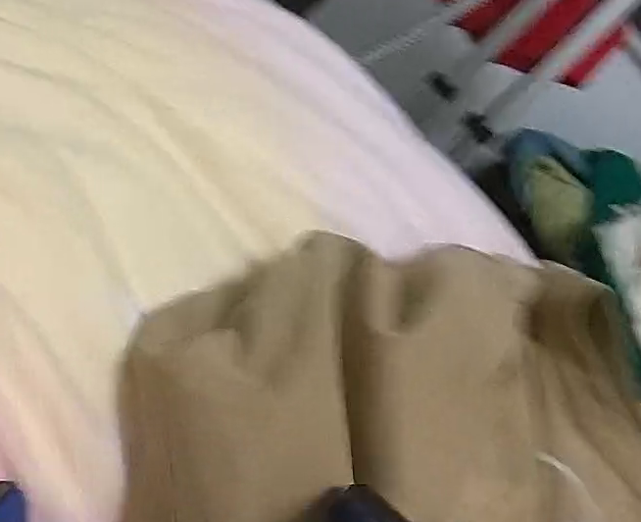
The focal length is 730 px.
Need depth of the spot at pixel (66, 518) from the camera. Use inches. 5.9 in
Depth estimate for the spot at pixel (131, 467), please. Use inches. 6.6 in
How far is the spot at pixel (586, 208) to the spot at pixel (131, 467) (inches)? 49.4 in
Compute the depth of the spot at pixel (33, 232) in camera coordinates. Use inches. 7.6 in
If you stretched a string from the spot at pixel (66, 518) straight to the spot at pixel (481, 9), how long would it be (inches)? 45.7 in
I want to know how far the spot at pixel (586, 208) is from the camera. Use inches. 50.8 in
